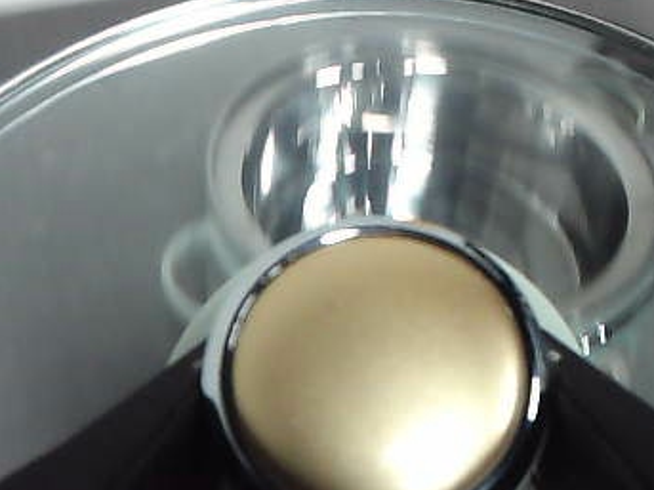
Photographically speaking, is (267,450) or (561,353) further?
(561,353)

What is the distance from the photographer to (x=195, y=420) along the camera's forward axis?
4.35 inches

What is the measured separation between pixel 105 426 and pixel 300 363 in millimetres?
23

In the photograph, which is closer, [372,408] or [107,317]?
[372,408]

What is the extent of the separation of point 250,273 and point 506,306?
0.03 m

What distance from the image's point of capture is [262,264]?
11.1 centimetres

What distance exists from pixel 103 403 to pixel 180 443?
1.362 ft

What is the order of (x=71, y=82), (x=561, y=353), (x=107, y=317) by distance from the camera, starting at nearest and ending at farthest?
(x=561, y=353)
(x=71, y=82)
(x=107, y=317)

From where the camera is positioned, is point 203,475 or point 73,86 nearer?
point 203,475

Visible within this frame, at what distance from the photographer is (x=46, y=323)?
1.765 feet

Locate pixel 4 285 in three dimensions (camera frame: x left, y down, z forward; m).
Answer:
(0.199, 0.024, 0.554)

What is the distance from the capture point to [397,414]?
3.90 inches

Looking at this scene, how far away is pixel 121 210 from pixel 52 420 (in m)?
0.15

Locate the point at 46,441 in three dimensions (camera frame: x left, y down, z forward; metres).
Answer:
(0.150, 0.105, 0.486)

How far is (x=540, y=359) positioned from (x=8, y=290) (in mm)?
498

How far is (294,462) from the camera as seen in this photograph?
0.319 feet

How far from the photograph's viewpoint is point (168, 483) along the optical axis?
10.3cm

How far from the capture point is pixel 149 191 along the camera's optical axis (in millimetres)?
592

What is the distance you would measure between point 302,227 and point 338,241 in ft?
0.59

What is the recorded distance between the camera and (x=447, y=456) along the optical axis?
0.10 meters

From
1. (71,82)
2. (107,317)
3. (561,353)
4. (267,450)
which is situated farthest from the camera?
(107,317)

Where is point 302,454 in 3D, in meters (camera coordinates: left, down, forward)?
(0.003, 0.023, 0.098)

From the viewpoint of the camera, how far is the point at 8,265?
0.56 m
